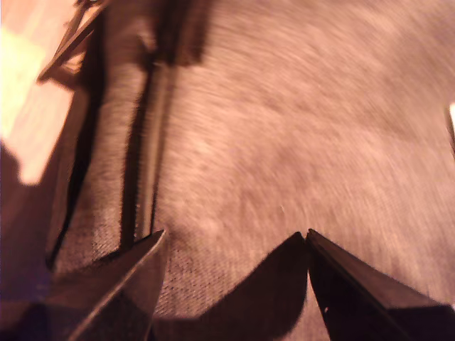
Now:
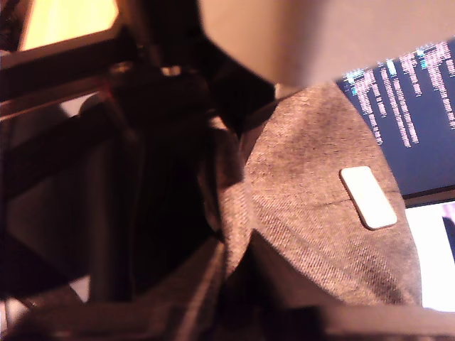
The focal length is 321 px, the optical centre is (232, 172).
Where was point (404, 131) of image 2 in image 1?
out of view
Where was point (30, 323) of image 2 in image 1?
on the gripper
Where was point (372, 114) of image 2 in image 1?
out of view
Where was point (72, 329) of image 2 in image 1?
on the gripper
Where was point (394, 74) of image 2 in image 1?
out of view
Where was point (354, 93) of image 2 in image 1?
out of view
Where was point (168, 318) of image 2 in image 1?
on the gripper
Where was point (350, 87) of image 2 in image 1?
out of view
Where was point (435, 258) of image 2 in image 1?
out of view
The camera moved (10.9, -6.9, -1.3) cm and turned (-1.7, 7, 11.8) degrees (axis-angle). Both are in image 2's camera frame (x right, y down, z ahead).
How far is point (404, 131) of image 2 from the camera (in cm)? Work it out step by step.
Same point in image 1: out of view, so can't triangulate
Depth by eye ~ 50.4 cm
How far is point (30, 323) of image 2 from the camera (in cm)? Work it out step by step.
Same point in image 1: it moves with the camera, so can't triangulate
Depth by eye ~ 5.3 cm
